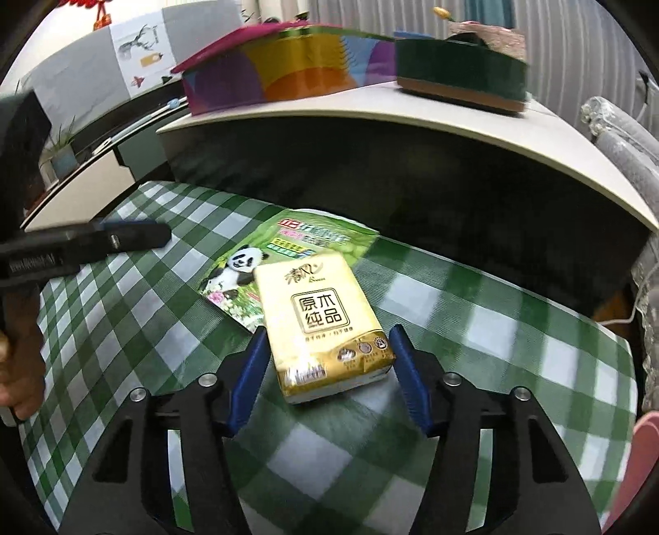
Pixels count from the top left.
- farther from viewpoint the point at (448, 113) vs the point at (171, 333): The point at (171, 333).
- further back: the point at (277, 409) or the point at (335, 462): The point at (277, 409).
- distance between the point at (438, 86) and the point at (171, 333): 29.2 cm.
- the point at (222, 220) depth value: 24.4 cm.
